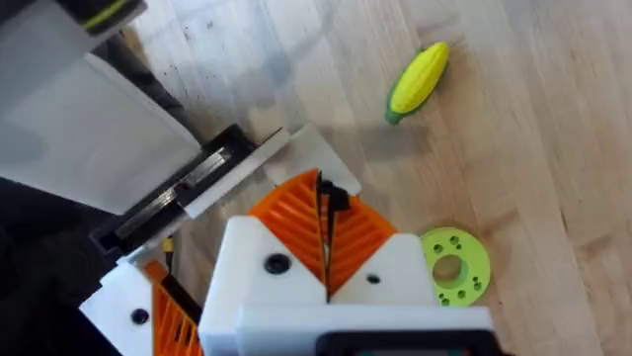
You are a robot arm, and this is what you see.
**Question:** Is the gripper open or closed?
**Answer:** It looks closed

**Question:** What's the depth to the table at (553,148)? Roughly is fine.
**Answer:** 39 centimeters

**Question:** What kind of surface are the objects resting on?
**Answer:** They are on a light wooden surface.

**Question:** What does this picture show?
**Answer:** A white and orange robot gripper is seen from above, near a yellow and green toy corn cob and a lime green disc with holes in it.

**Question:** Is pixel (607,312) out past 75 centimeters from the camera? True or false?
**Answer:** false

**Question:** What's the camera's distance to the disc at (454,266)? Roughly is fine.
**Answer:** 40 centimeters

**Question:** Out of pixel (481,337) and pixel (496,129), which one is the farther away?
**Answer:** pixel (496,129)

